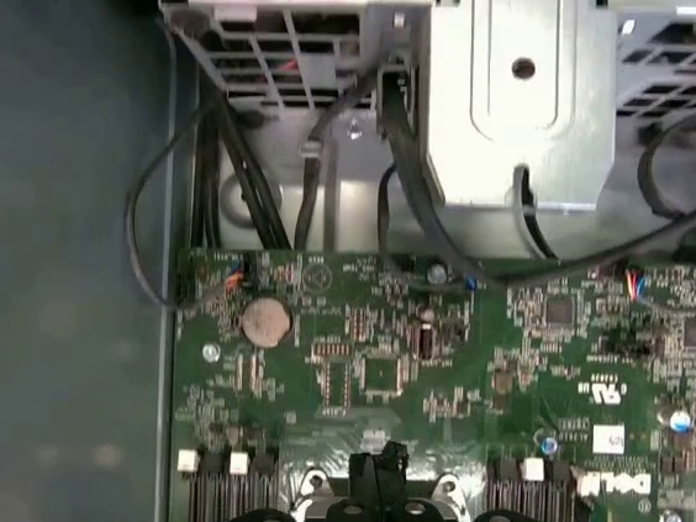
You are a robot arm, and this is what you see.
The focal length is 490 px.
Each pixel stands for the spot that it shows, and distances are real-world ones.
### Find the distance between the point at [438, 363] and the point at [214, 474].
4 inches

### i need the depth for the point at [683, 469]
8 inches

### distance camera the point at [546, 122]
5 inches

